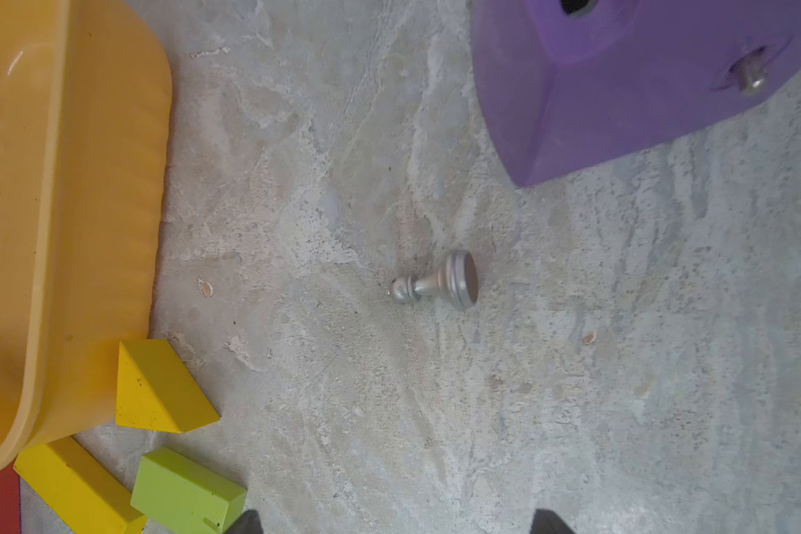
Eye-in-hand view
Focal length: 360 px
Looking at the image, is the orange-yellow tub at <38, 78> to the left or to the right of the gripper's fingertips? left
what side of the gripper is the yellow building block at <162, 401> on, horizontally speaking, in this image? left
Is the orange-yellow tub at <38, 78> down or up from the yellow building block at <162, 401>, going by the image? up
